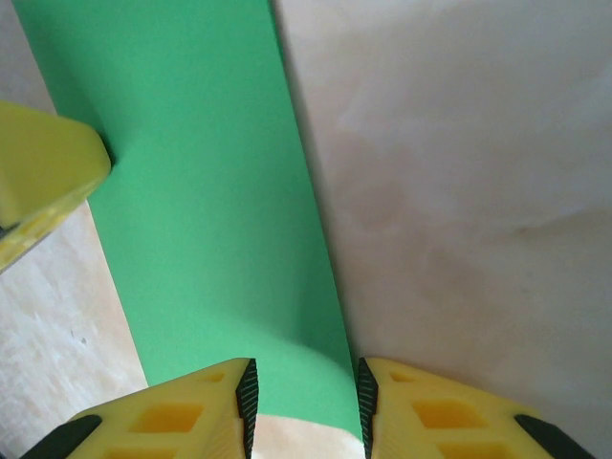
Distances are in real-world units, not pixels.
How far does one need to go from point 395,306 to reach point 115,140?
9.8cm

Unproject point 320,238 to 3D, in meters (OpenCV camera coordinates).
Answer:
(0.003, 0.001, 0.087)

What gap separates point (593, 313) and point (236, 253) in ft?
0.26

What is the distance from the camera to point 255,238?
0.320 feet

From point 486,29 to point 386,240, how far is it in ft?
0.14

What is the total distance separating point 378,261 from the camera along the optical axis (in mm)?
82

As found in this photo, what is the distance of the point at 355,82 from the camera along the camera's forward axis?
2.89 inches

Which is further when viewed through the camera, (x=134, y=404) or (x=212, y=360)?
(x=212, y=360)

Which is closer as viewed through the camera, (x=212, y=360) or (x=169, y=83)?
(x=169, y=83)

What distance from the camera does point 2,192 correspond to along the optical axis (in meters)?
0.09

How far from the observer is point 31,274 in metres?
0.19

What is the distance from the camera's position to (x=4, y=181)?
8.8 cm

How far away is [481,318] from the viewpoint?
0.07m

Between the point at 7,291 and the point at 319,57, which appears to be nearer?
the point at 319,57

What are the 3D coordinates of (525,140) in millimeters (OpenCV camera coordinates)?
(36, -15, 61)

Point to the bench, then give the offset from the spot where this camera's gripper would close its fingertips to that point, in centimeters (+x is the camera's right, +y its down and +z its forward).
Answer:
(459,192), offset (2.8, -4.3, -2.4)

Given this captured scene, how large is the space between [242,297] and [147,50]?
7.1cm

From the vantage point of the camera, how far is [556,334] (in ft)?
0.22
